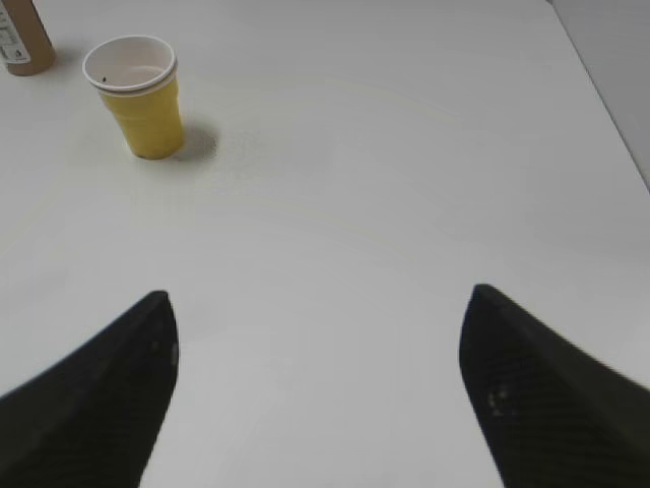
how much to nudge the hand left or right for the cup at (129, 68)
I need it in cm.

Left 15.8 cm.

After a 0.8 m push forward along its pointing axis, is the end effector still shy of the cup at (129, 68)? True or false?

False.

